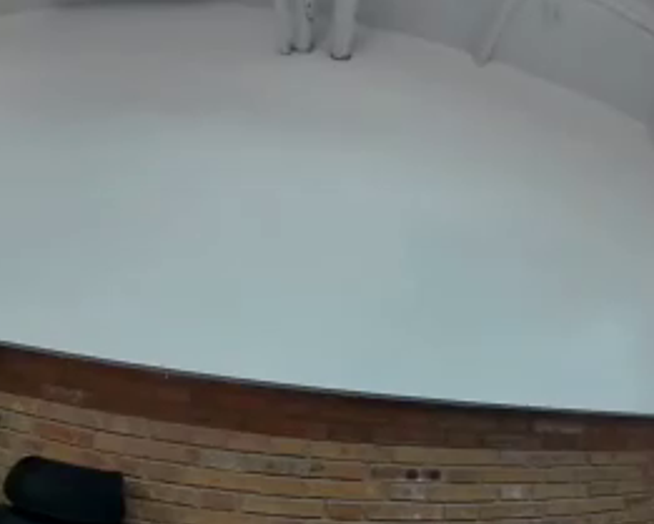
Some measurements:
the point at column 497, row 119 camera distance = 155 cm
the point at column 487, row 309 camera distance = 113 cm
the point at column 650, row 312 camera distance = 112 cm
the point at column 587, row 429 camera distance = 103 cm
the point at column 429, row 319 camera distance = 112 cm
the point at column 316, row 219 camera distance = 129 cm
